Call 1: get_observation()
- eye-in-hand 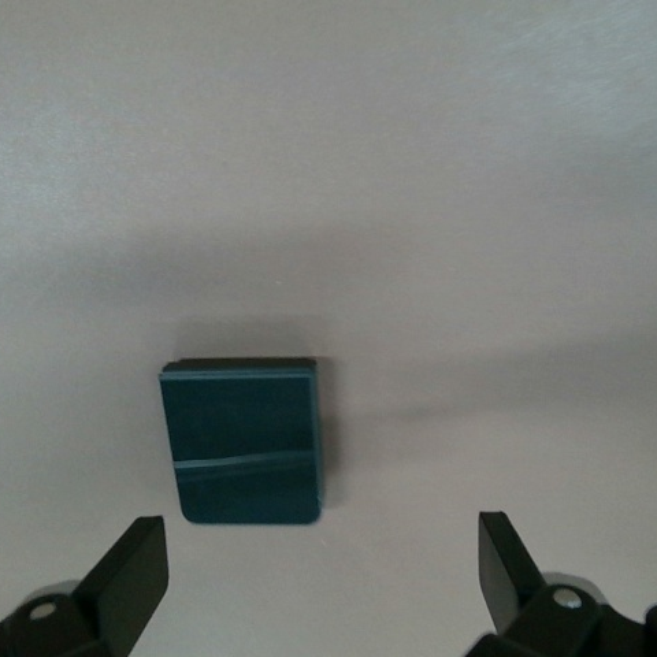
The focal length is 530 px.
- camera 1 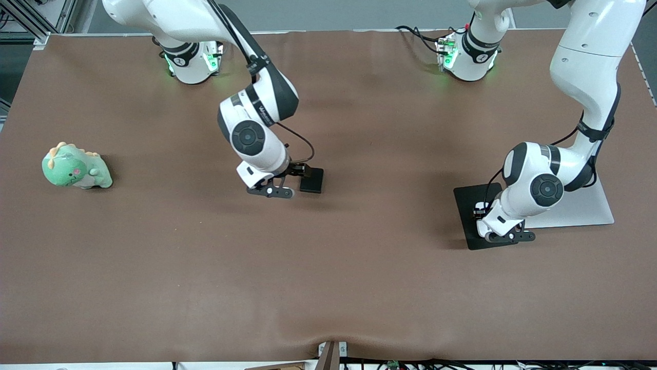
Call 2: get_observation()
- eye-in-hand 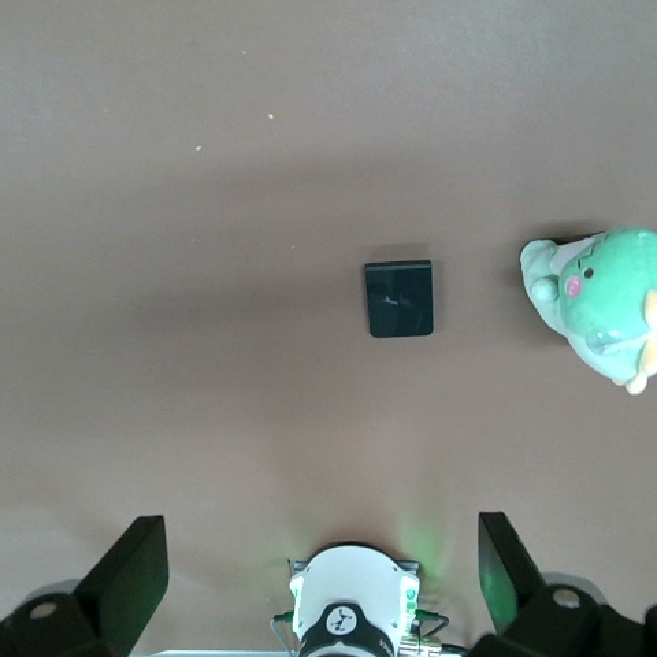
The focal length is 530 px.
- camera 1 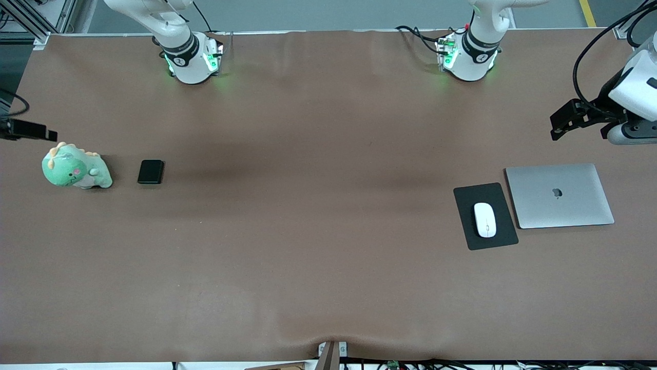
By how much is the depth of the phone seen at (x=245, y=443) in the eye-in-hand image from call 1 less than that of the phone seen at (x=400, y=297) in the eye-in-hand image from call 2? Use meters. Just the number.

0.332

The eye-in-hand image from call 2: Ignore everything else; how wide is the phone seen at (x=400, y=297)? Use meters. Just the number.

0.072

